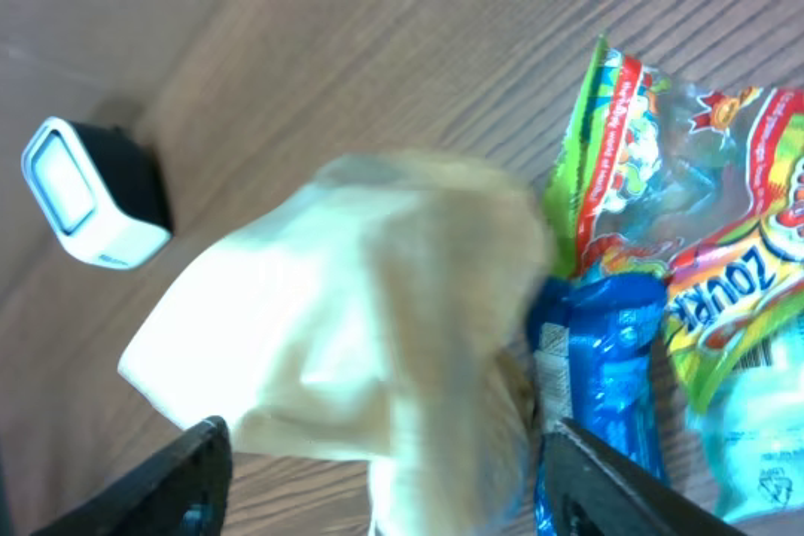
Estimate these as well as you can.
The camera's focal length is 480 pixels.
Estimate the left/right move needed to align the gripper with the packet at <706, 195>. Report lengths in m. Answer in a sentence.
The horizontal offset in the image from the tool tip to the packet at <706, 195> is 0.122m right.
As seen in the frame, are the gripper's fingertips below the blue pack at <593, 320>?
Yes.
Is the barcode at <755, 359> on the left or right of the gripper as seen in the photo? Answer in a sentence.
Horizontally, the barcode at <755, 359> is offset from the gripper to the right.
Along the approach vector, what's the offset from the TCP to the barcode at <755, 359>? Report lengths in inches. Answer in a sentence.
The approach depth from the fingertips to the barcode at <755, 359> is about 2.9in.
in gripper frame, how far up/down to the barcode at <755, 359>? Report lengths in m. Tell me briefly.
Move 0.033m down.
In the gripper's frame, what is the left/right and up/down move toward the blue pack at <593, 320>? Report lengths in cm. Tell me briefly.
Go 7.8cm right and 2.3cm down.
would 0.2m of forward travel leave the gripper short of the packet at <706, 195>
no
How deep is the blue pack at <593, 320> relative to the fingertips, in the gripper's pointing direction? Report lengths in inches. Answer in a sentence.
Along where the gripper points, the separation between its tips and the blue pack at <593, 320> is 3.4in.
